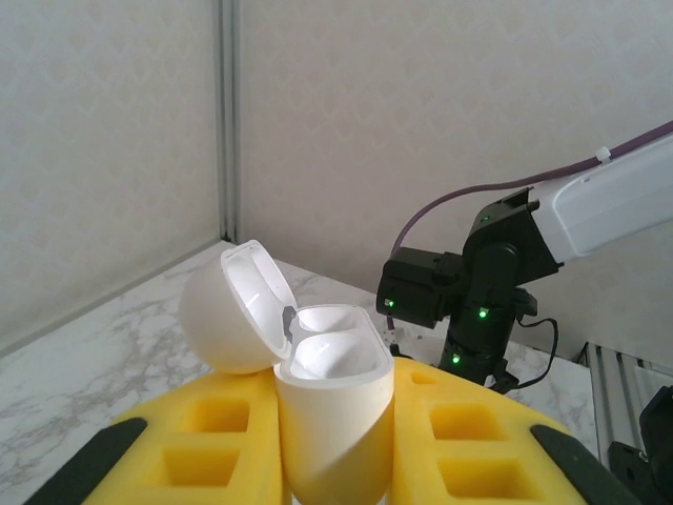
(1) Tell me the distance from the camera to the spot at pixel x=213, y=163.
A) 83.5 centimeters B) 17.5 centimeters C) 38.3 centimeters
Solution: A
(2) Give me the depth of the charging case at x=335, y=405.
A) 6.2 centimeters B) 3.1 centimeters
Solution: A
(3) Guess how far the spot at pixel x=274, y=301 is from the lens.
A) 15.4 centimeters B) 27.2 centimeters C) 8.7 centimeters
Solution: C
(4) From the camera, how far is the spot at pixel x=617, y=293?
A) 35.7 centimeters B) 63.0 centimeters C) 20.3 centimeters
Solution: B
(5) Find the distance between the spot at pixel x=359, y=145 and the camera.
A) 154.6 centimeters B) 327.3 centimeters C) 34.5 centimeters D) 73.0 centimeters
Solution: D
